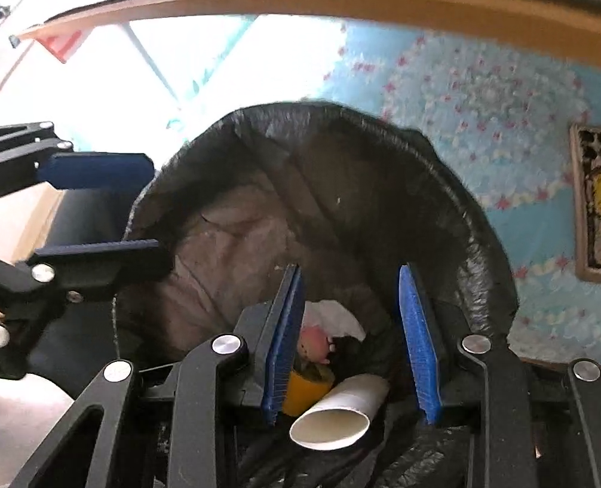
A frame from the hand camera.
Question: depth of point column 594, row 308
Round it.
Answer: about 9 inches

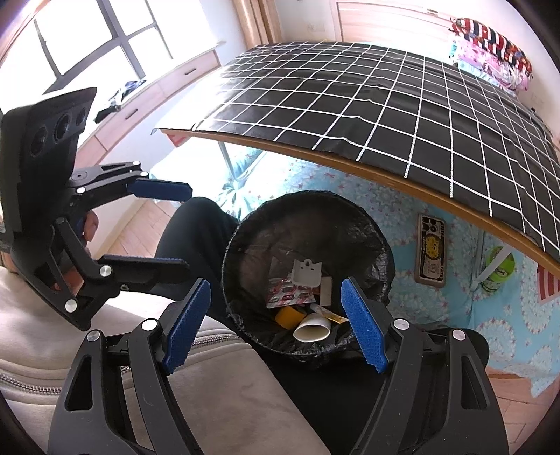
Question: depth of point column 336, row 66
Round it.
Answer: about 13 inches

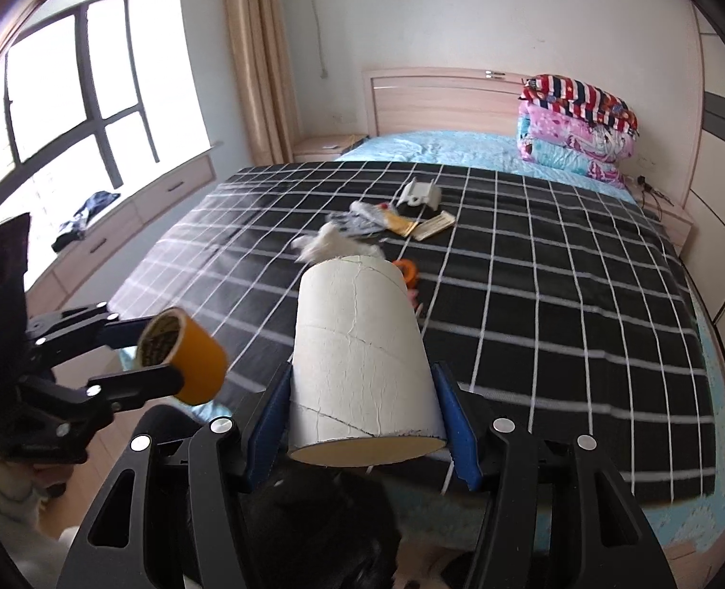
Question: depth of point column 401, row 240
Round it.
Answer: about 13 inches

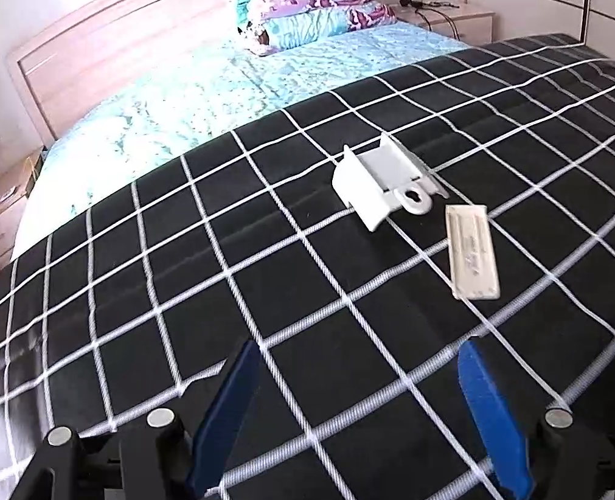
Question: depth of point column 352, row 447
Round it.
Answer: about 5 inches

